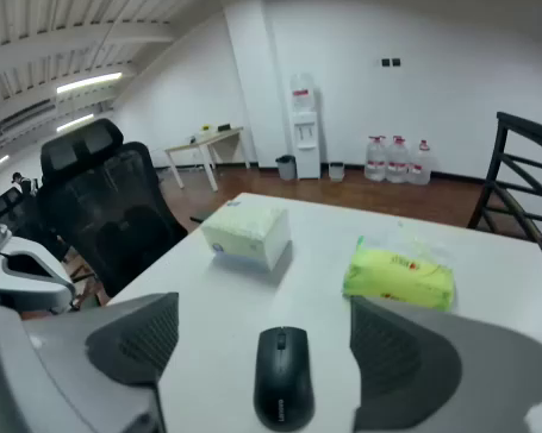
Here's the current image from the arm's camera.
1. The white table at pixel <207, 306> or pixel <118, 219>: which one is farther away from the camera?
pixel <118, 219>
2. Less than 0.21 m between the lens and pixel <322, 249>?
nope
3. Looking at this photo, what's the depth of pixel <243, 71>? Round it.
2.0 m
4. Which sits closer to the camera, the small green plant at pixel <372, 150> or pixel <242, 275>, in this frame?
No small green plant in view, so I can't say.
